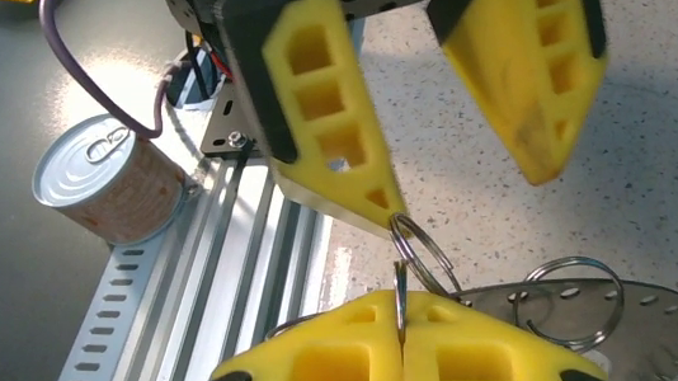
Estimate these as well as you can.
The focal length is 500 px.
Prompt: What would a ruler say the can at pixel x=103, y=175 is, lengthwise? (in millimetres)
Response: 98

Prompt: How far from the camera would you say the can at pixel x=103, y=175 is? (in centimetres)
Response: 32

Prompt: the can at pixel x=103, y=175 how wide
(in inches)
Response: 3

